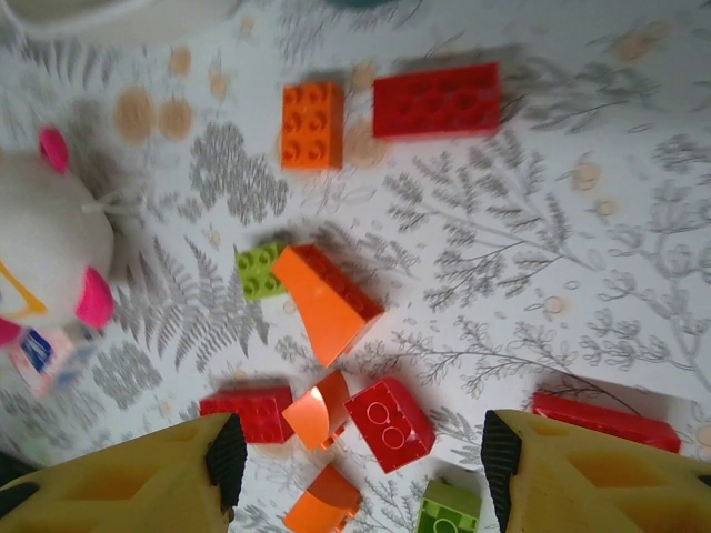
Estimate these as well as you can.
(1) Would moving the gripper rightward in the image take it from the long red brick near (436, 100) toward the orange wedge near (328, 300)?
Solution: no
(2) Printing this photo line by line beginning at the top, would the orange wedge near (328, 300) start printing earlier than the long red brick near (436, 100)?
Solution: no
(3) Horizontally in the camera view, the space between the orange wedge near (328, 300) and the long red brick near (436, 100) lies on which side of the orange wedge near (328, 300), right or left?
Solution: right
